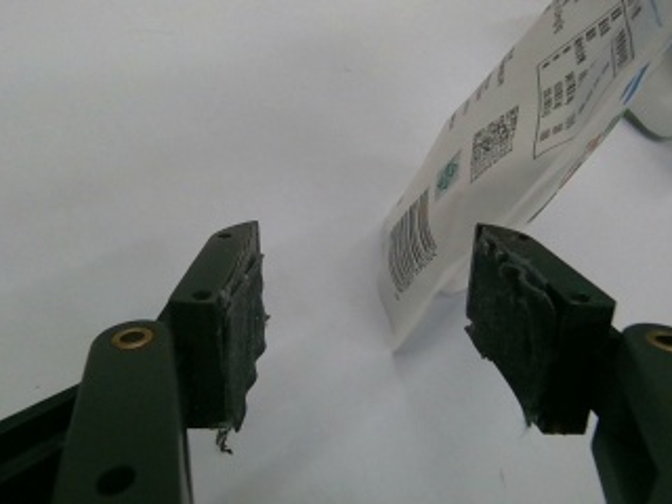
What distance is there between the milk carton seen at [528, 135] and the white sheet seen at [85, 127]? Report lengths in centimeters.
approx 15 cm
How far away from the viewer does the white sheet seen at [85, 127] sit? Report lengths in centimeters.
Somewhere near 17 cm.
Which has more distance from the camera: the milk carton seen at [528, 135] or the spot at pixel [622, 431]?
The milk carton seen at [528, 135] is more distant.
Where along the depth axis is the spot at pixel [641, 248], counting from the camera? Report lengths in centimeters.
The camera is 22 cm from the spot at pixel [641, 248].
Which has the larger depth value, the spot at pixel [242, 309] or the spot at pixel [57, 143]?
Farther: the spot at pixel [57, 143]
